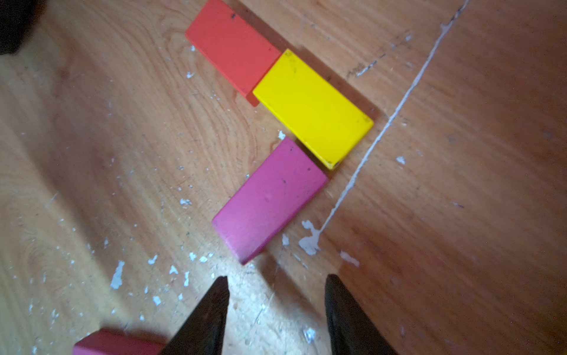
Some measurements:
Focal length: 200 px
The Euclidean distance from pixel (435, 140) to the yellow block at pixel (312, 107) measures 6.1 cm.
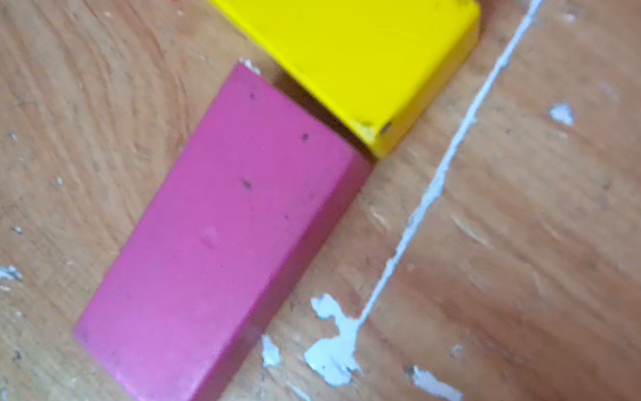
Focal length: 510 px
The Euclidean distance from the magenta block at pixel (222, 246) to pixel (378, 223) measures 3.1 cm.
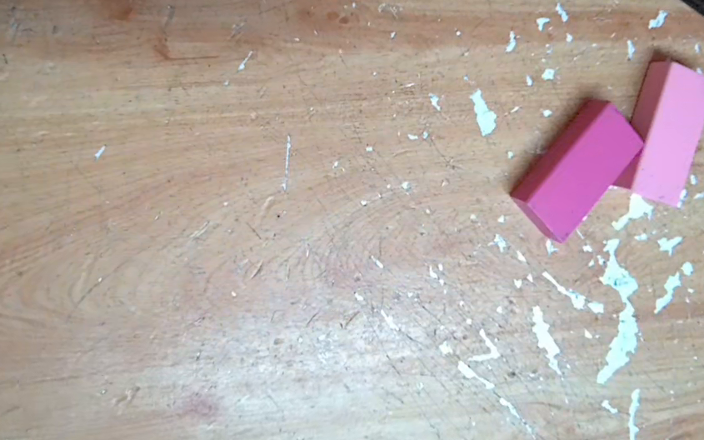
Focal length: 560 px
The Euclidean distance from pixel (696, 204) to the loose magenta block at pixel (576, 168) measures 8.8 cm.
